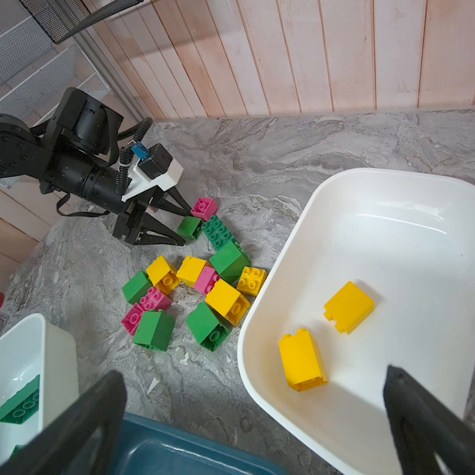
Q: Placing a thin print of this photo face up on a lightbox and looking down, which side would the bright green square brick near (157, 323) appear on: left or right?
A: left
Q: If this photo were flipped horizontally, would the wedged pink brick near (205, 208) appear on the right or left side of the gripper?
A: right
